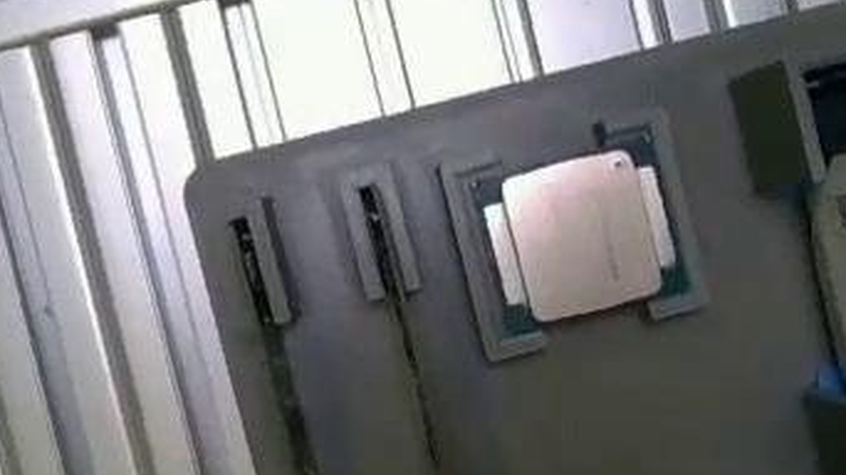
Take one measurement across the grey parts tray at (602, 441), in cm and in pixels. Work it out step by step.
Physical span ≈ 16.9 cm
Edge pixels: (261, 470), (825, 341)
Span in pixels = √((825 - 261)² + (470 - 341)²) = 579 px
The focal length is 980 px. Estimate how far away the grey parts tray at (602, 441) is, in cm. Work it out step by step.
Depth = focal length · physical span / span in pixels = 980 · 16.9 / 579 = 28.6 cm
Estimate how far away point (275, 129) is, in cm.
29.1
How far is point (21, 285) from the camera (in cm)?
29.3
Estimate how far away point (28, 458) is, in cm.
29.2
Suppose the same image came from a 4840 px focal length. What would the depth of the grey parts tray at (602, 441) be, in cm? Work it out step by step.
Depth = focal length · physical span / span in pixels = 4840 · 16.9 / 579 = 141.3 cm
